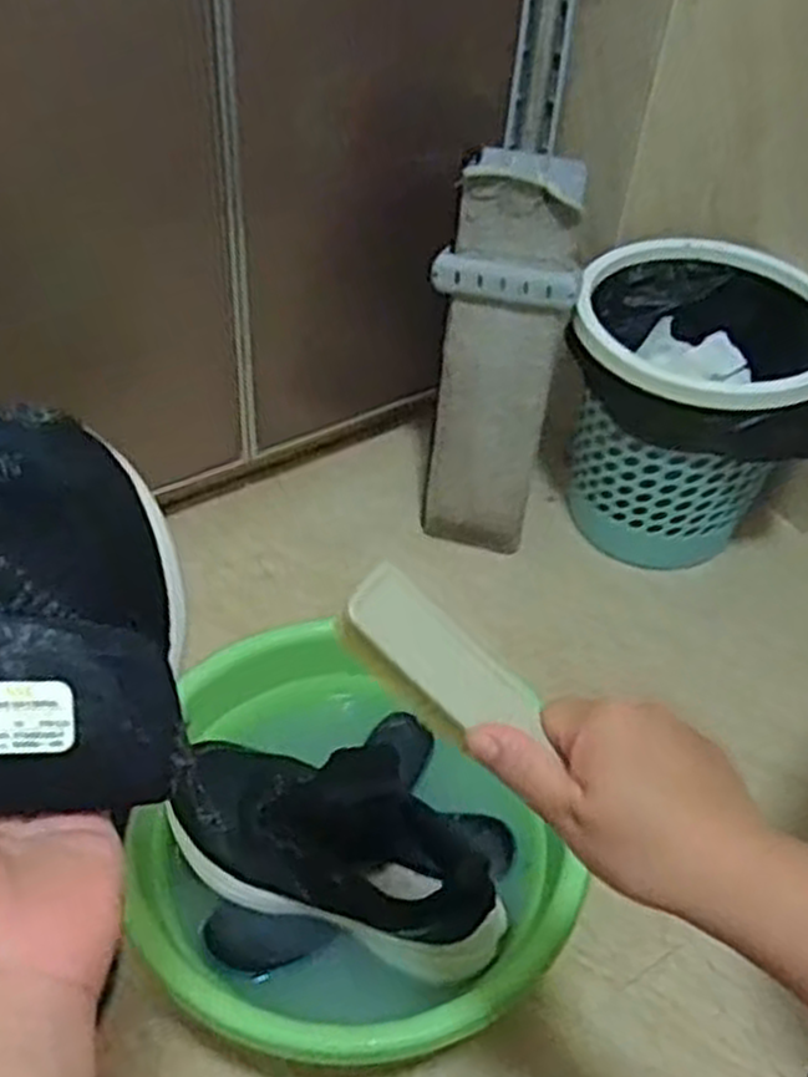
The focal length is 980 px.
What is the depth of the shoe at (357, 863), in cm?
77.3
